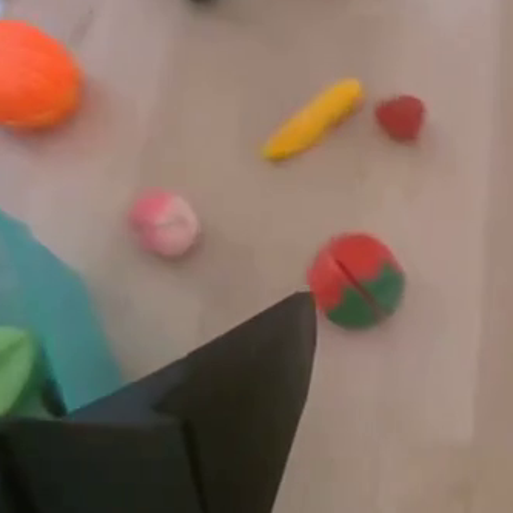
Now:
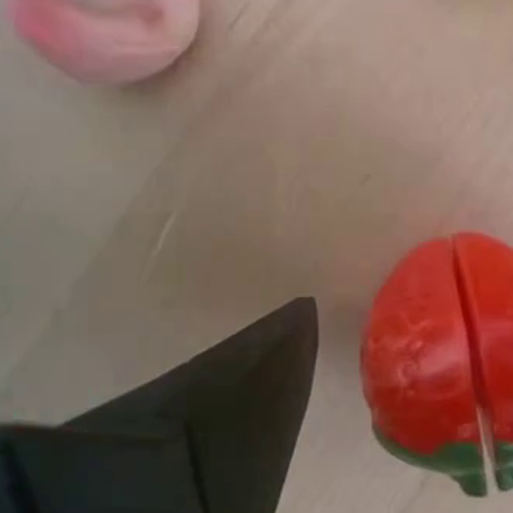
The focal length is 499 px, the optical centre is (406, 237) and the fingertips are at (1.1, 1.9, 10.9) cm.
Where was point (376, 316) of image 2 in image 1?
[309, 278]
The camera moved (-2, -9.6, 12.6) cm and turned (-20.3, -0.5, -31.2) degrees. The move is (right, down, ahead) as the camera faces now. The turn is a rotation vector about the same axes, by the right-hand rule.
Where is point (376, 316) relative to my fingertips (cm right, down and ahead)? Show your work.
Same point in image 1: (309, 278)
Lens distortion: small
Without the rotation = (309, 278) rotated by (20.3, 0.5, 31.2) degrees = (350, 47)
Parallax in y = 47 - 316 = -269 px
Pixels from centre = 47 - 237 = -190 px
Depth = (focal length * move down - pixels from centre * move ahead) / parallax = (499 * (-9.6) - (-190) * 12.6) / (-269) = (-4790.4 - (-2394)) / (-269) = -2396.4 / (-269) = 8.9 cm
Right of the camera = (x - centre x) * depth / focal length = (376 - 406) * 8.9 / 499 = -0.5 cm
Down from the camera = (y - centre y) * depth / focal length = (316 - 237) * 8.9 / 499 = 1.4 cm
Offset = (right, down, depth) - fingertips = (-0.5, 1.4, 8.9) - (1.1, 1.9, 10.9) = (-1.6, -0.5, -2.0) cm
Between the fingers? maybe
